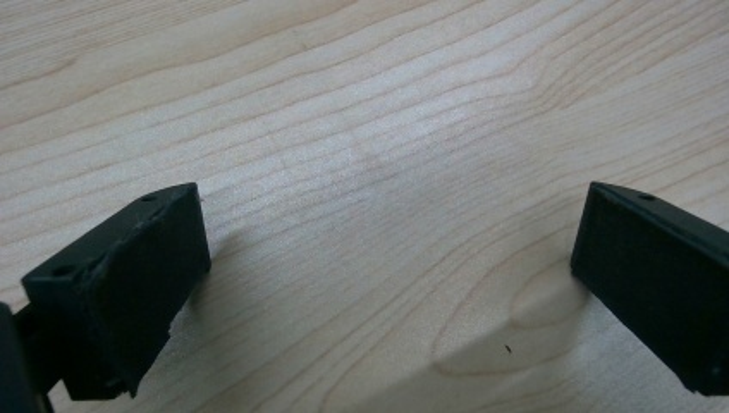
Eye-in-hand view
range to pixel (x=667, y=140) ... 11 centimeters.
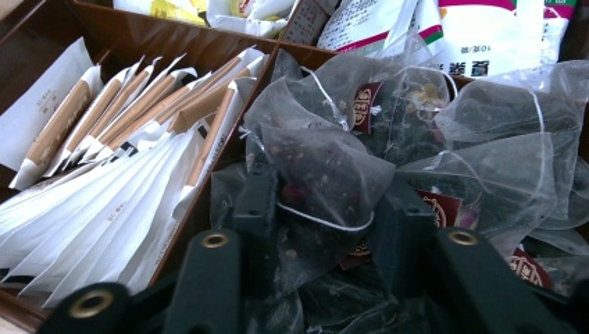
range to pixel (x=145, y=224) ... 10 centimeters.
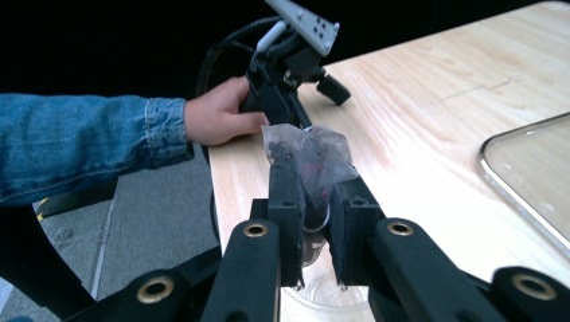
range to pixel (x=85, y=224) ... 120 centimeters.
